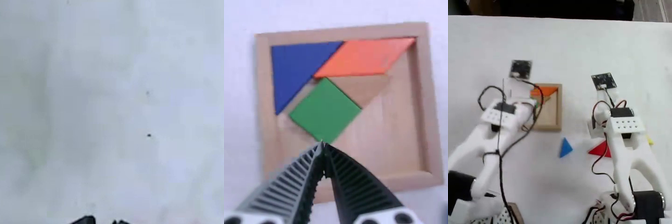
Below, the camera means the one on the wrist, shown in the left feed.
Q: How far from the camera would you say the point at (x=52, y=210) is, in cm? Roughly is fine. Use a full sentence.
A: The point at (x=52, y=210) sits 15 centimeters from the camera.
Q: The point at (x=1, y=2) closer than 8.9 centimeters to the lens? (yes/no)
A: No.
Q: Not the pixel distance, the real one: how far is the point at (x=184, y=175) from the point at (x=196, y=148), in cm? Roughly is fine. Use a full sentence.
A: The point at (x=196, y=148) lies at a distance from the point at (x=184, y=175) of about 1 centimeter.
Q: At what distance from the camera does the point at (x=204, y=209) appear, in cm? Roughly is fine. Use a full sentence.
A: From the lens, the point at (x=204, y=209) is about 15 centimeters away.
